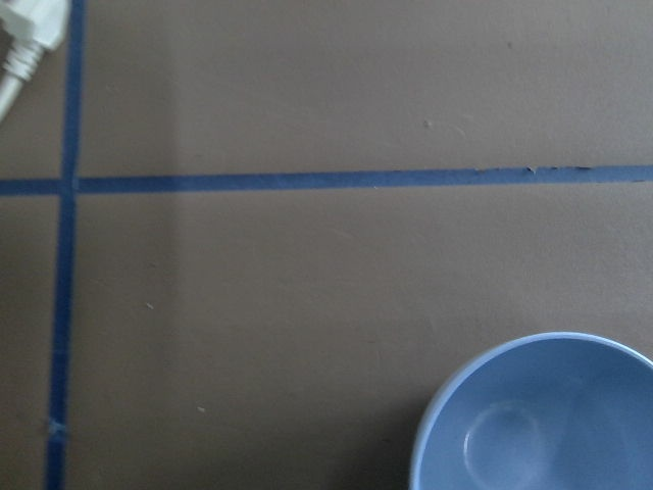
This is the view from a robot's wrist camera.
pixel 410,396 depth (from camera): 10.1 inches
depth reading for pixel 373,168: 10.7 inches
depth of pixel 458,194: 10.7 inches
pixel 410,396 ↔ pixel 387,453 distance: 1.3 inches
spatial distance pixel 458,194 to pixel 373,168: 2.0 inches
